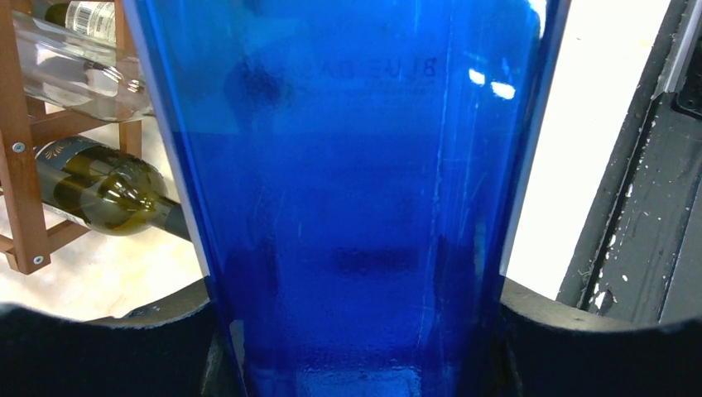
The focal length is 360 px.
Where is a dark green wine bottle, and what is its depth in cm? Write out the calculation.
Position in the image: (103, 188)
Endpoints: (98, 231), (127, 154)
Size in the image = √((127 − 98)² + (231 − 154)²) = 82 px
Actual size ≈ 7.1 cm
Depth = focal length × actual size ÷ size in the image = 360 × 7.1 ÷ 82 = 31.2 cm
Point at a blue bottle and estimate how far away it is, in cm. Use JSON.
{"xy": [349, 111], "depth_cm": 6.5}
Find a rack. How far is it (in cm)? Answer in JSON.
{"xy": [35, 241], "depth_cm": 29.4}
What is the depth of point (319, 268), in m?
0.077
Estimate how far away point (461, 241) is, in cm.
7.4
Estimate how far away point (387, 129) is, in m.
0.066
